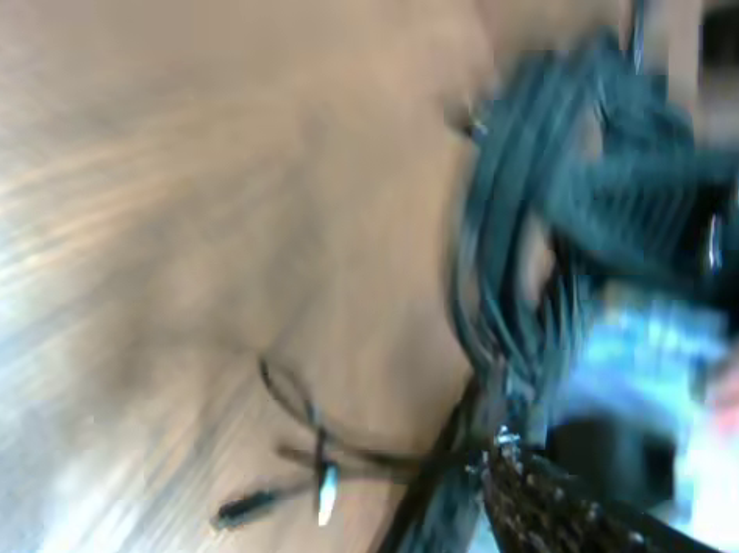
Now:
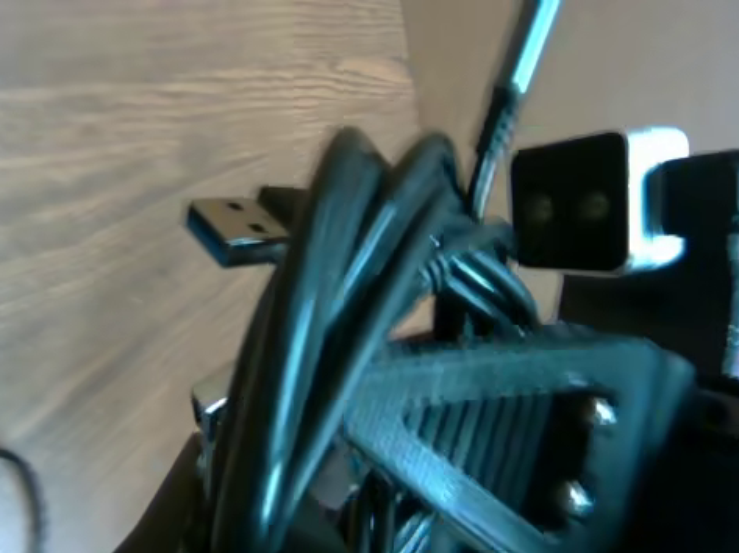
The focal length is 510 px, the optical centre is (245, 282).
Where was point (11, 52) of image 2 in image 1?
[171, 79]
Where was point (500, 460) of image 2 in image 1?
moved
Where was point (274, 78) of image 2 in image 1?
[364, 56]
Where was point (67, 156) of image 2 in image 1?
[225, 156]
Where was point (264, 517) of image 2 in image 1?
moved
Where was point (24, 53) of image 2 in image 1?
[180, 78]
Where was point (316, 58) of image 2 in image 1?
[395, 29]
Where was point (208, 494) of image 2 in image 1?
on the gripper
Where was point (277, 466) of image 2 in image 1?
moved
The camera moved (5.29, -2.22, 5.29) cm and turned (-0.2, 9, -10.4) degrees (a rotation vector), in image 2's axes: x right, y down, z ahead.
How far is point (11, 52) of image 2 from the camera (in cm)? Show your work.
Match in image 1: (171, 79)
Lens distortion: small
With the camera's turn undone = (171, 79) rotated by (0.2, -9, 10.4) degrees = (127, 53)
Disparity in x = 127 - 11 = 116 px
Pixels from centre = 127 - 245 = -118 px
Depth = (focal length × move right - pixels from centre × move ahead) / disparity = (510 × 5.29 - (-118) × 5.29) / 116 = (2697.9 - (-624.22)) / 116 = 3322.12 / 116 = 28.6 cm
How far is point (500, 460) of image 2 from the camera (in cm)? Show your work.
Match in image 1: it moved, so can't triangulate
Depth ≈ 11.0 cm
